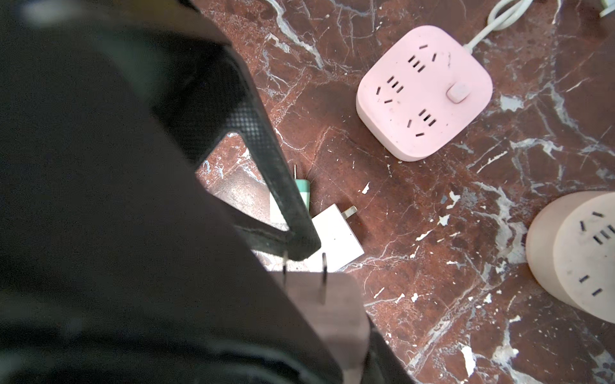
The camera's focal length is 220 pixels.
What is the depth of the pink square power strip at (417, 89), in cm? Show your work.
Real size ≈ 9.7 cm
Opposite edges: (383, 55), (459, 132)
Size in the image = sqrt((459 - 383)^2 + (132 - 55)^2) = 108 px
Distance from the camera = focal length * real size / size in the image = 220 * 9.7 / 108 = 19.8 cm
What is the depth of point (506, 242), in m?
0.213
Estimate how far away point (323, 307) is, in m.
0.069
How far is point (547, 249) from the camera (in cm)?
18.6
